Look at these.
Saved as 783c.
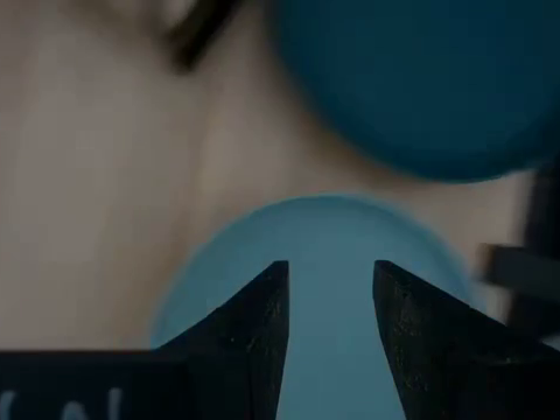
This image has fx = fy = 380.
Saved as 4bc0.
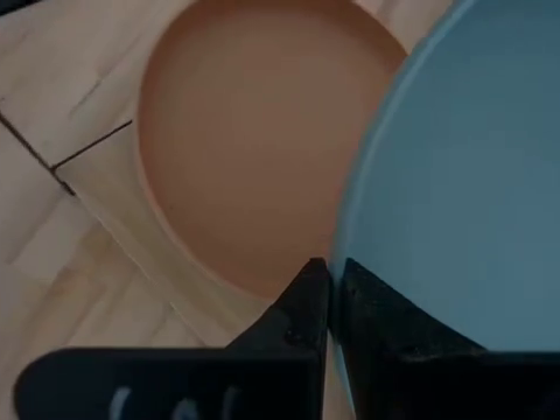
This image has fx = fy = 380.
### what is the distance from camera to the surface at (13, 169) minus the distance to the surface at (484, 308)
~8.3 cm

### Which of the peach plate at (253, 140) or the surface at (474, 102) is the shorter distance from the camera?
the surface at (474, 102)

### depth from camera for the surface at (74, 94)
~22.8 cm

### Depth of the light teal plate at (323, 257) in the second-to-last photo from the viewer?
~21.0 cm

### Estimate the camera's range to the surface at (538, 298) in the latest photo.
~13.5 cm

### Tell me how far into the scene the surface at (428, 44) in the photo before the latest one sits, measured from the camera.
~21.8 cm

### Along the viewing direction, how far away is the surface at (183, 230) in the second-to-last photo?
~20.4 cm

